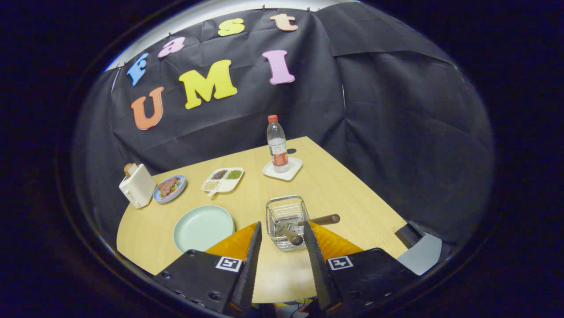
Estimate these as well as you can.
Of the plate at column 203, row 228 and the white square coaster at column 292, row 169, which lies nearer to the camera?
the plate
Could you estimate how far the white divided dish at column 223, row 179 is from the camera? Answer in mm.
525 mm
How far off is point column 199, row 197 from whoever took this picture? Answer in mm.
447 mm
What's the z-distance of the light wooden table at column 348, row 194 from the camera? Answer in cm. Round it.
38 cm
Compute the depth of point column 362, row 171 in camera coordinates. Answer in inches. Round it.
38 in
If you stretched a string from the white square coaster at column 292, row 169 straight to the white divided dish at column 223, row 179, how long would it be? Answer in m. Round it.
0.28 m
